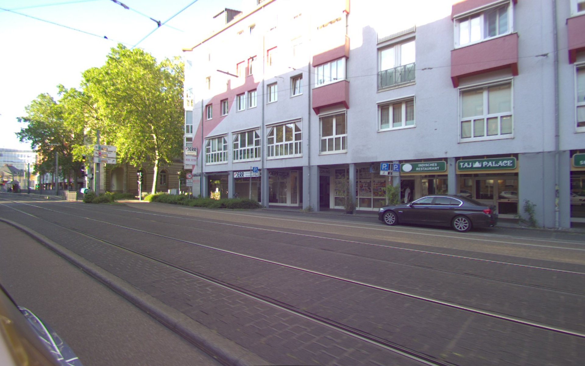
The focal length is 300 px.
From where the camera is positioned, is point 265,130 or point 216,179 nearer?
point 265,130

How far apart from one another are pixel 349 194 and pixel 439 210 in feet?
20.1

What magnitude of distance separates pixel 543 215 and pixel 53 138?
6960 centimetres

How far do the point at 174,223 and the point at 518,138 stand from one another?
49.7 ft

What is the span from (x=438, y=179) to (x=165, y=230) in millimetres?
15284

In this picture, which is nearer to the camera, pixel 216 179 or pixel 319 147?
pixel 319 147

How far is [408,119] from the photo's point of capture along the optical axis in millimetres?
16754

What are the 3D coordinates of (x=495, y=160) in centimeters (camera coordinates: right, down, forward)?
(931, -92, 1365)

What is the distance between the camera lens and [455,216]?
485 inches

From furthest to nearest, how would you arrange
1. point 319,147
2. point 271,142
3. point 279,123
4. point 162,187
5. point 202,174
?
point 162,187
point 202,174
point 271,142
point 279,123
point 319,147

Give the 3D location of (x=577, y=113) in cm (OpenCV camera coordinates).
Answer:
(1135, -262, 1192)

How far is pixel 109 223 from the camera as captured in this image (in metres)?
12.6

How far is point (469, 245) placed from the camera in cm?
874

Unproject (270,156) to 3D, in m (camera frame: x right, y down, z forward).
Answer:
(-1.44, -1.97, 24.50)

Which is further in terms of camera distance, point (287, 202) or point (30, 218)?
point (287, 202)

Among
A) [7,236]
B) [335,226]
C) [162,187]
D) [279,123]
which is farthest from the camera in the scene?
[162,187]

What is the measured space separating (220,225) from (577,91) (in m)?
14.9

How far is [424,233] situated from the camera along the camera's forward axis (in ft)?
37.8

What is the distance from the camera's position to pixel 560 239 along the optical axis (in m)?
10.6

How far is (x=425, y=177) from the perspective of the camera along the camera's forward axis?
18.9 meters

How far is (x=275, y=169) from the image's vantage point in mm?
23018

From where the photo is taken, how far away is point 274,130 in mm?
23266

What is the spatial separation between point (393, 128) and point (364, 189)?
552 centimetres
